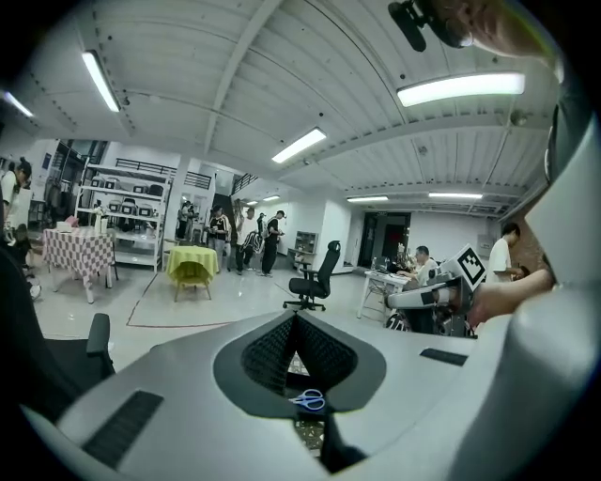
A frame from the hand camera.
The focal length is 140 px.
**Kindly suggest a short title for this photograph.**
A Gripper's View of a Busy Workspace

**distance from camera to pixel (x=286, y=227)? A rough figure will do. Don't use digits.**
five hundred six centimetres

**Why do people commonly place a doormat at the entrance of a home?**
A doormat allows people to wipe dirt and moisture from their shoes before they enter.

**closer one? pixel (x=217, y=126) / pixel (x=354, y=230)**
pixel (x=217, y=126)

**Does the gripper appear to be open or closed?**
Closed or nearly closed

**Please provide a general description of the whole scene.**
The photo is a wide-angle view of a bright indoor workspace with a white ceiling, long ceiling lights and a pale, shiny floor. Several people are standing or sitting around the room, among covered tables, a shelving unit and a black office chair. A light-coloured gripper device occupies the foreground.

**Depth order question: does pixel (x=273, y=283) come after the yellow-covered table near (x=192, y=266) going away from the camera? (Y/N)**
Y

